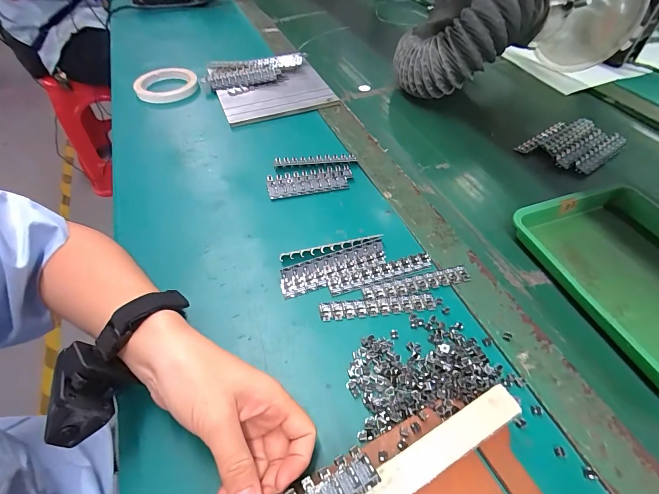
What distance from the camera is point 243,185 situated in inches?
16.51

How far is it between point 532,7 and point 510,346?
17.52 inches

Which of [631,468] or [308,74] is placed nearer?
[631,468]

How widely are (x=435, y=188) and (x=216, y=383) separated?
1.134ft

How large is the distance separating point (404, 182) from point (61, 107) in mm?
1403

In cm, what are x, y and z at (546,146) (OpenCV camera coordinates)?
(30.3, -14.0, 47.3)

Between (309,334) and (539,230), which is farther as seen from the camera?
(539,230)

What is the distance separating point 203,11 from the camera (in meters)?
0.827

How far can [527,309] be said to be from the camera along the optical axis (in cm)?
31.9

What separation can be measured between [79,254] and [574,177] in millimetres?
569

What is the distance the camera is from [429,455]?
21.0 cm

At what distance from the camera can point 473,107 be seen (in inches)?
22.97

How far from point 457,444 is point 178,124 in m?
0.538

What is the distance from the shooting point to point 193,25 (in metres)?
0.830

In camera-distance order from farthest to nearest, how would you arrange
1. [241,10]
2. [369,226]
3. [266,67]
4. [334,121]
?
[241,10]
[266,67]
[334,121]
[369,226]

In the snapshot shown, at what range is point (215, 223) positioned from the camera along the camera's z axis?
1.262 feet

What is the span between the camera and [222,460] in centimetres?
18.9

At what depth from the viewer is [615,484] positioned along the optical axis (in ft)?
0.757

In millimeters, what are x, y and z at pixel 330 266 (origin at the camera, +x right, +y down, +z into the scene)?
(1, 19, 337)

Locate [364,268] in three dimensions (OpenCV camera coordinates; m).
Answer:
(0.036, 0.022, 0.341)

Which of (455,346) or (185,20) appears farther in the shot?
(185,20)

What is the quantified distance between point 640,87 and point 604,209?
0.356 m

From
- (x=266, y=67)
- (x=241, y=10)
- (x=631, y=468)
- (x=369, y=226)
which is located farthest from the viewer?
(x=241, y=10)
